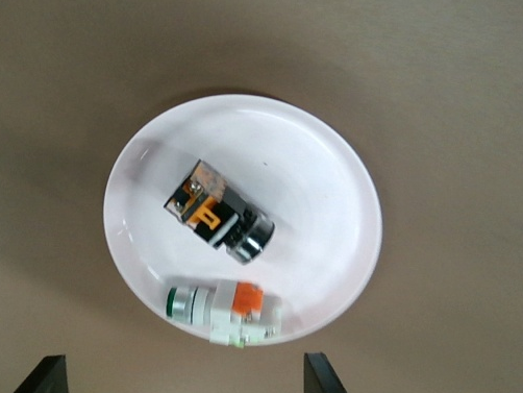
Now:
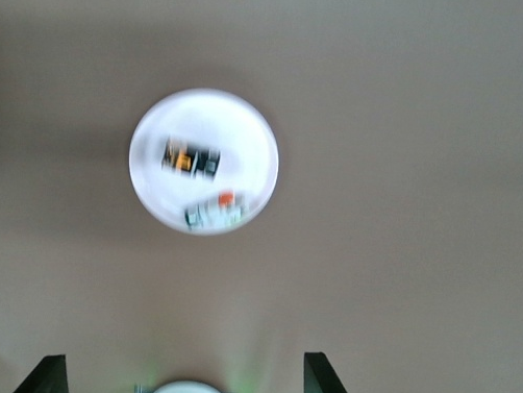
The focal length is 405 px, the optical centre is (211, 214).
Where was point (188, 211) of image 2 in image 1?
[176, 291]
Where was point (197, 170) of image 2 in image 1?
[226, 239]
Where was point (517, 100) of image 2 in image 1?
out of view
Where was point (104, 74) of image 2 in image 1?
[129, 3]
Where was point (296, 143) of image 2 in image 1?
[403, 258]
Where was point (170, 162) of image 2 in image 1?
[182, 207]
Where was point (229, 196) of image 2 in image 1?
[255, 297]
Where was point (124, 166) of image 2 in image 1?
[102, 176]
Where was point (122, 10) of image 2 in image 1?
out of view
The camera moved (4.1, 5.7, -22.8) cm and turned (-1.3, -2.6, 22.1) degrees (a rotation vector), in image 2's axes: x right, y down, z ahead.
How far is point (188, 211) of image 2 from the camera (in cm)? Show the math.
Same point in image 1: (176, 291)
Lens distortion: small
Corrected for the turn = (176, 291) rotated by (1.3, 2.6, -22.1) degrees = (224, 286)
Disparity in y = 286 - 211 = 75 px
Pixels from centre = 286 - 214 = 72 px
Depth = (focal length * move down - pixels from centre * move ahead) / disparity = (405 * 5.7 - 72 * (-22.8)) / 75 = (2308.5 - (-1641.6)) / 75 = 3950.1 / 75 = 52.7 cm
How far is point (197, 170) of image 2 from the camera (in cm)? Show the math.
Same point in image 1: (226, 239)
Lens distortion: small
Corrected for the turn = (226, 239) rotated by (1.3, 2.6, -22.1) degrees = (251, 219)
Disparity in x = 251 - 197 = 54 px
Pixels from centre = 251 - 211 = 40 px
Depth = (focal length * move right - pixels from centre * move ahead) / disparity = (405 * 4.1 - 40 * (-22.8)) / 54 = (1660.5 - (-912)) / 54 = 2572.5 / 54 = 47.6 cm
